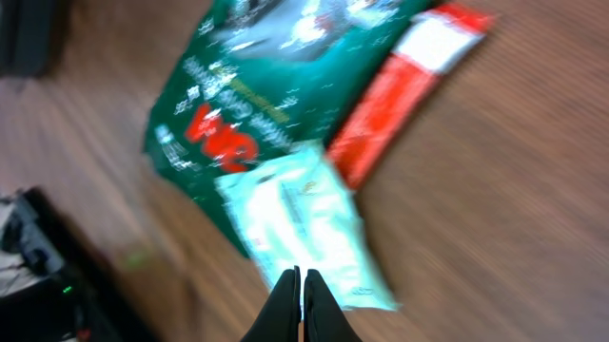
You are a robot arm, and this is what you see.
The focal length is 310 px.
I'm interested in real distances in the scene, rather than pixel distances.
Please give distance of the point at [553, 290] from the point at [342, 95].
6.3 inches.
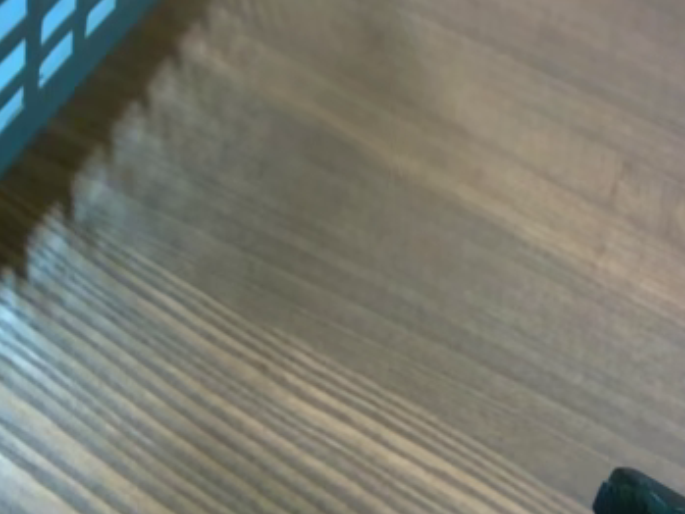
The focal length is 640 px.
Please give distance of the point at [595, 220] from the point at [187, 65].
9.4 inches.
